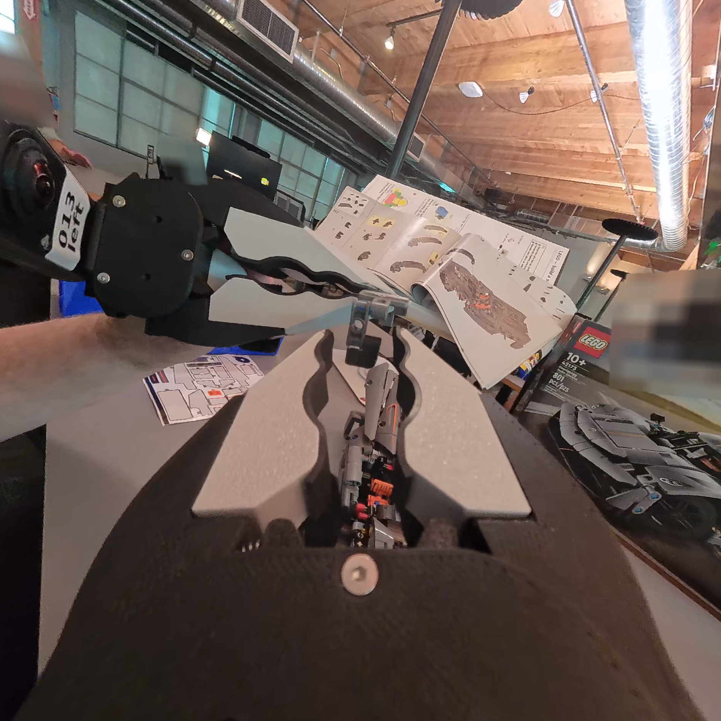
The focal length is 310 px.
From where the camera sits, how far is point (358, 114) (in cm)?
480.5

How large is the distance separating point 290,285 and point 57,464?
76.1 centimetres

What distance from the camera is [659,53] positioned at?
6.096 ft

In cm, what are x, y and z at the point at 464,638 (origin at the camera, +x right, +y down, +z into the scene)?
(1.4, 3.9, 4.3)

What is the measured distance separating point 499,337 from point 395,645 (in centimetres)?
52.1

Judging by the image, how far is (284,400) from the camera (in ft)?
0.297

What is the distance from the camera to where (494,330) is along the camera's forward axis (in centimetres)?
50.9

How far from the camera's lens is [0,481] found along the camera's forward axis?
0.970m

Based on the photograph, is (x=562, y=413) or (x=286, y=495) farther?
(x=562, y=413)

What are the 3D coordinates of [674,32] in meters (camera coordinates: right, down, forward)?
(1.801, -1.875, 1.751)

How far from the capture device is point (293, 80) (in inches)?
177.81

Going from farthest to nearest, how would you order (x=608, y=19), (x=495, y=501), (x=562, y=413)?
(x=608, y=19) → (x=562, y=413) → (x=495, y=501)

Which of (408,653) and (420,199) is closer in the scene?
(408,653)

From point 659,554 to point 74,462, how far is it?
0.708 meters

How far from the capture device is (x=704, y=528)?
1.299 ft

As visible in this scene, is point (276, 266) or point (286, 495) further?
point (276, 266)

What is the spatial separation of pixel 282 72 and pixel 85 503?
5.960m

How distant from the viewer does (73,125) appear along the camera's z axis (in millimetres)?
4880

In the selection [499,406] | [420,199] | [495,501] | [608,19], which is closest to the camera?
[495,501]

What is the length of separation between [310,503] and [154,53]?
7662mm

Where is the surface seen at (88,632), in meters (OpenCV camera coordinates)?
(-0.041, 0.041, 0.046)

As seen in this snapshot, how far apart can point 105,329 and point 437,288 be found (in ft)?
1.347

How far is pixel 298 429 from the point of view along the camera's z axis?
8.1 cm
